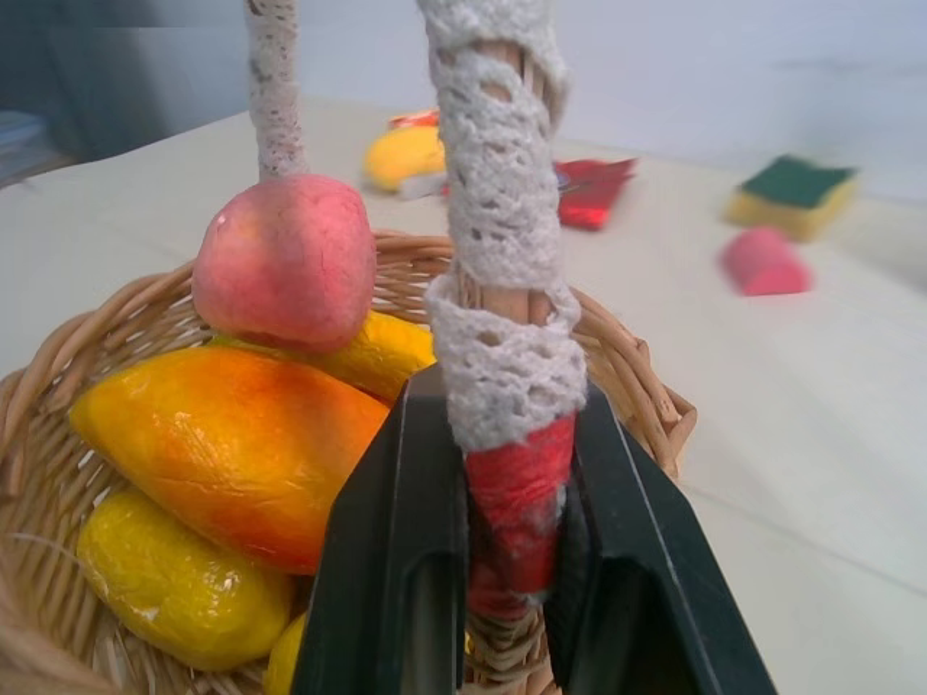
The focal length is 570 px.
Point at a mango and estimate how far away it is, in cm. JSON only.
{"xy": [191, 597], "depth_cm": 15.7}
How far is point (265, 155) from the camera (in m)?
0.140
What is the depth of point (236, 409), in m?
0.167
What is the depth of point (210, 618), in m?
0.156
